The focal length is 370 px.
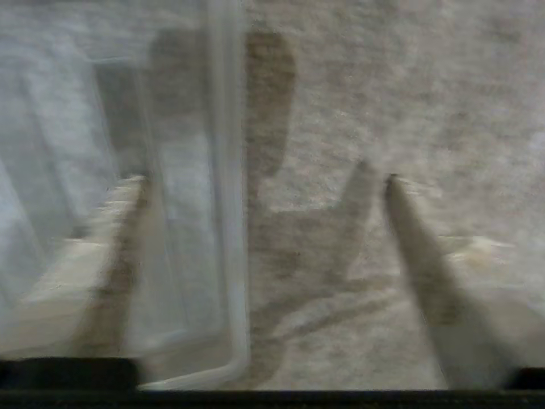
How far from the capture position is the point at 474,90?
14.1 cm

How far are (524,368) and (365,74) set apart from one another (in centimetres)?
9.2

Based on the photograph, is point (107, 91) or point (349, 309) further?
point (349, 309)

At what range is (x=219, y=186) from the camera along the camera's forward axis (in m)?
0.128

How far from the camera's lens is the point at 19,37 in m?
0.086

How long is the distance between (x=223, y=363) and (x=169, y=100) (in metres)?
0.140

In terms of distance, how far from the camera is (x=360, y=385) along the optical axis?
0.248 meters

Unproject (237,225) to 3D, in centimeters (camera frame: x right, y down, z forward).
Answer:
(-1.4, 0.8, 14.2)

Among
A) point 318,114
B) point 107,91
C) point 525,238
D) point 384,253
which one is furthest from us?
point 525,238

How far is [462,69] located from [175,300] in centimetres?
14.1

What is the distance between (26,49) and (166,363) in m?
0.147

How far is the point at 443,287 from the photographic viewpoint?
0.296ft

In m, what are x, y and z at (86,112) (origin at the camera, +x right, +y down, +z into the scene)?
(-0.054, -0.027, 0.101)

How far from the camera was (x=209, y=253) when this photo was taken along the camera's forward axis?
144mm

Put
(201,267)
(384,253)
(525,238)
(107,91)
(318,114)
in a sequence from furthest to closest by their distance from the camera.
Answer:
(525,238)
(384,253)
(201,267)
(318,114)
(107,91)

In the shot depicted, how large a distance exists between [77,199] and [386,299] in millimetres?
160

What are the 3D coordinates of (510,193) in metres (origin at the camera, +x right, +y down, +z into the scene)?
(0.111, -0.005, 0.182)

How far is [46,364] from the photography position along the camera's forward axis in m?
0.061

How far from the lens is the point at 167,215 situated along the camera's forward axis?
12.8 cm

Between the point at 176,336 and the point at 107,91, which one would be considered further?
the point at 176,336

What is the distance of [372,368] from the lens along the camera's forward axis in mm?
241

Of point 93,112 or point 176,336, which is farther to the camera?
point 176,336

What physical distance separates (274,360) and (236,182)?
0.119 m
